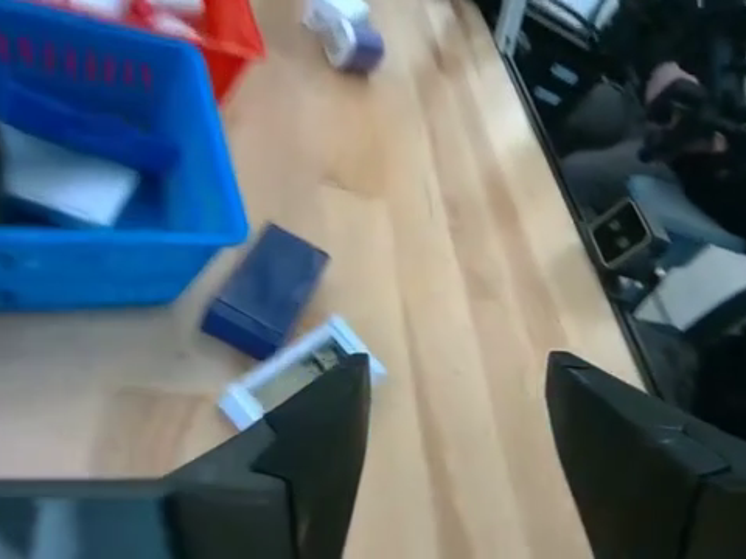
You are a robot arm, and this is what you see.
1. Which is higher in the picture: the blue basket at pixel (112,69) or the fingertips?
the blue basket at pixel (112,69)
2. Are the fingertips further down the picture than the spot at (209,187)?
yes
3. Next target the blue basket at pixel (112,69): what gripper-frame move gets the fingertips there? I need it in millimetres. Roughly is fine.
141 millimeters to the left; 69 millimeters up; 135 millimeters forward
